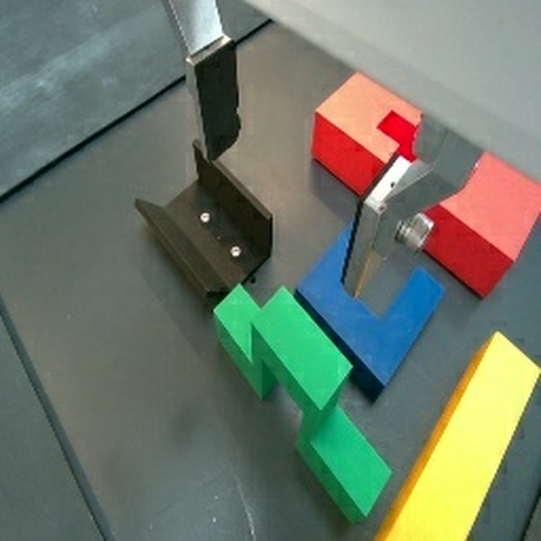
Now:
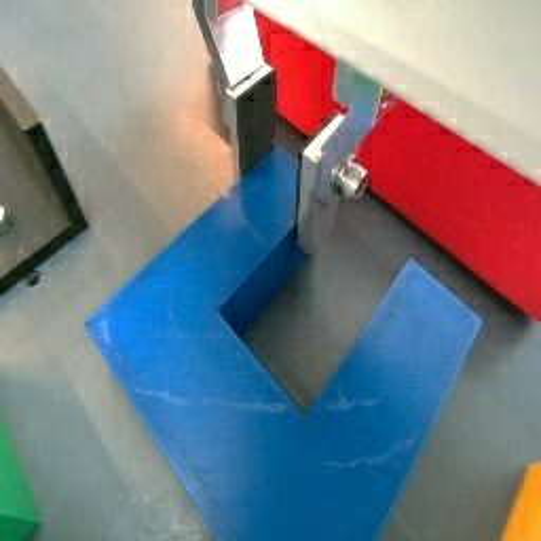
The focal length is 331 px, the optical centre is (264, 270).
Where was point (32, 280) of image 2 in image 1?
[252, 280]
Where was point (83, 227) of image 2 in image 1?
[270, 255]
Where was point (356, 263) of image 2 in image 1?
[399, 271]
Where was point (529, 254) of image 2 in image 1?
[477, 267]
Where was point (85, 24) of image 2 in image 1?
hidden
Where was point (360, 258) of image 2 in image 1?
[401, 269]
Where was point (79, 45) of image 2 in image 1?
[237, 149]
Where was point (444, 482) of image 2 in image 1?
[440, 360]
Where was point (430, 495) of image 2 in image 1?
[434, 364]
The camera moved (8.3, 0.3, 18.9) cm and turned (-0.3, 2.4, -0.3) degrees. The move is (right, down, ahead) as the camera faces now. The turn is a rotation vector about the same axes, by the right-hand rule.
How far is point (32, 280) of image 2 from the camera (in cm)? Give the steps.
In image 1: (252, 280)
Lens distortion: small
Without the rotation = (252, 280) rotated by (0.3, -2.4, 0.3) degrees = (238, 278)
Disparity in x = 238 − 32 = 206 px
Pixels from centre = 238 − 264 = -26 px
Depth = (focal length × move right − pixels from centre × move ahead) / disparity = (331 × 8.3 − (-26) × 18.9) / 206 = (2747.3 − (-491.4)) / 206 = 3238.7 / 206 = 15.7 cm
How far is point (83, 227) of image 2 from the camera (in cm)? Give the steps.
In image 1: (270, 255)
Lens distortion: small, but non-square pixels can throw off triangulation
Depth ≈ 16.5 cm
